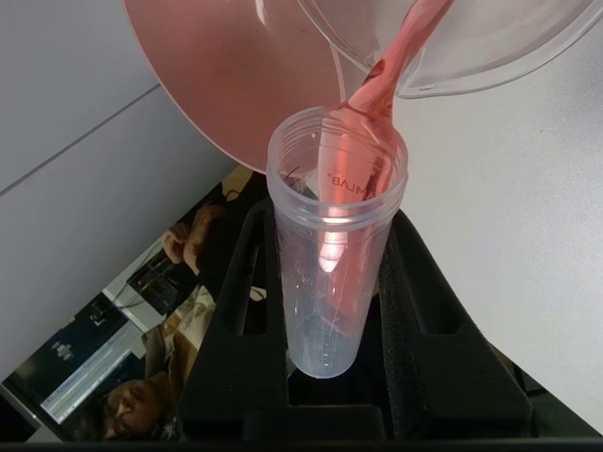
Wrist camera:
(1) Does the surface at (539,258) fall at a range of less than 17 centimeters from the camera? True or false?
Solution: False.
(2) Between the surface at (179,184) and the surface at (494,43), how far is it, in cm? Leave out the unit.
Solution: 51.2
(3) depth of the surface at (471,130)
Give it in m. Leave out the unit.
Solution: 0.234
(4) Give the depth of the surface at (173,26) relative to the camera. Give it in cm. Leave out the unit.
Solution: 24.1
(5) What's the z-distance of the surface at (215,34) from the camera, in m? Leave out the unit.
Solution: 0.255
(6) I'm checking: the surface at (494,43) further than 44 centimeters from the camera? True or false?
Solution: False.
